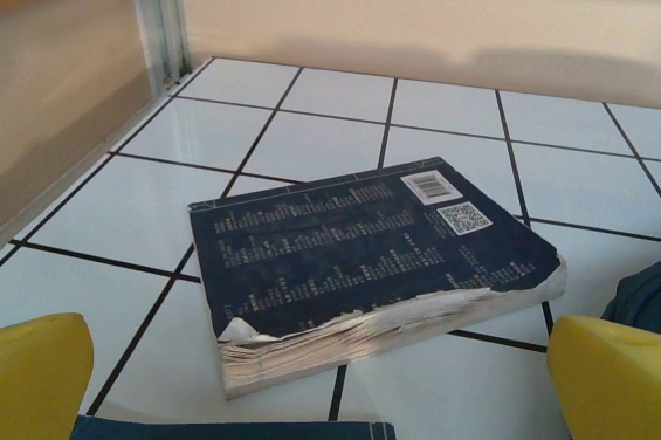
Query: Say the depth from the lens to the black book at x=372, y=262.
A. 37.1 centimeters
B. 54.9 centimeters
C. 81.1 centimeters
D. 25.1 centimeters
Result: D
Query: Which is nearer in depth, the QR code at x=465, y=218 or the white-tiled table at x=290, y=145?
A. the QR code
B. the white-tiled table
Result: A
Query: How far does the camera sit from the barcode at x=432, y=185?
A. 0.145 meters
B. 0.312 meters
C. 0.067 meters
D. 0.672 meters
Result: B
